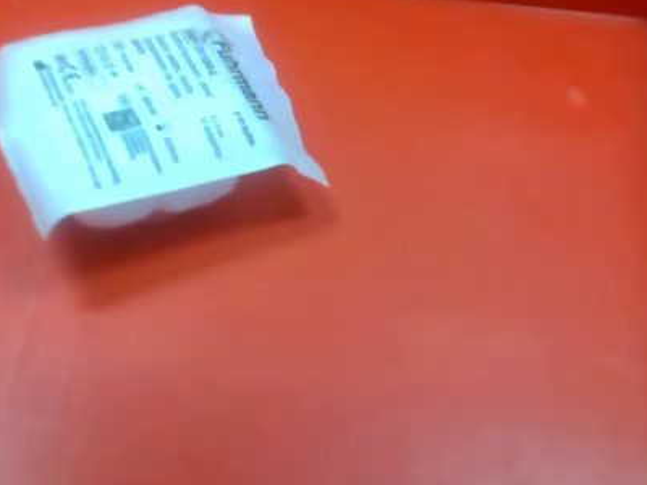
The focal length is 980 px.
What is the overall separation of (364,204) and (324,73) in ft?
0.17

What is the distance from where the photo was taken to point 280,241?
0.28m

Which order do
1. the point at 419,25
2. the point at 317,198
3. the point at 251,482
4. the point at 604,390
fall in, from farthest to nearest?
the point at 419,25
the point at 317,198
the point at 604,390
the point at 251,482

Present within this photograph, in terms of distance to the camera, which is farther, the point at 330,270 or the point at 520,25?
the point at 520,25

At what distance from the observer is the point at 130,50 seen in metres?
0.28

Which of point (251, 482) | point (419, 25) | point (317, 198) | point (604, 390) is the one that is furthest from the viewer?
point (419, 25)

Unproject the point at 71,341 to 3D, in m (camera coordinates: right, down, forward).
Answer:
(-0.066, 0.026, 0.259)

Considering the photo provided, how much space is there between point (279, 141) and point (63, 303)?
0.07 metres

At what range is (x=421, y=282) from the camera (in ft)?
0.91

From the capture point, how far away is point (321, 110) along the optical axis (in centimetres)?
30.8

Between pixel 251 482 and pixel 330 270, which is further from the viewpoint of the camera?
pixel 330 270

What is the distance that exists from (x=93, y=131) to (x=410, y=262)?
0.313 feet

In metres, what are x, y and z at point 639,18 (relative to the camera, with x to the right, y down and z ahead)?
(0.107, -0.076, 0.340)

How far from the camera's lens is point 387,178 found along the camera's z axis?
0.30 m

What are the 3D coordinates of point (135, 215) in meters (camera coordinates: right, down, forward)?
(-0.051, -0.007, 0.263)

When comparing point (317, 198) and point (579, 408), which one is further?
point (317, 198)

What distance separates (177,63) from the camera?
276 mm

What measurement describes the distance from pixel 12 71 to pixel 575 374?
0.572 feet

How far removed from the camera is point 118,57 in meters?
0.28

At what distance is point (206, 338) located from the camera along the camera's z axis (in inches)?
10.34

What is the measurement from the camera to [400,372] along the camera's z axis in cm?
26.3

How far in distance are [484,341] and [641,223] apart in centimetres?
6.5
